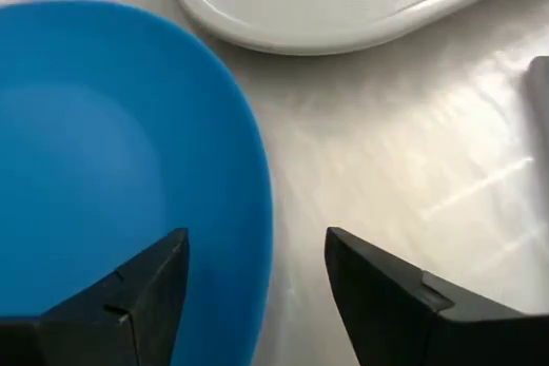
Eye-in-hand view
How big is the sideways gap from the hand to the plate seen at (81, 147), and which way? I need it in cm.
=> 7.9 cm to the left, more or less.
depth of the plate seen at (81, 147)
I need it in cm.
=> That's 15.4 cm.
in the cam frame, jaws up or down toward the plate seen at (81, 147)
=> Go up to aim at the plate seen at (81, 147).
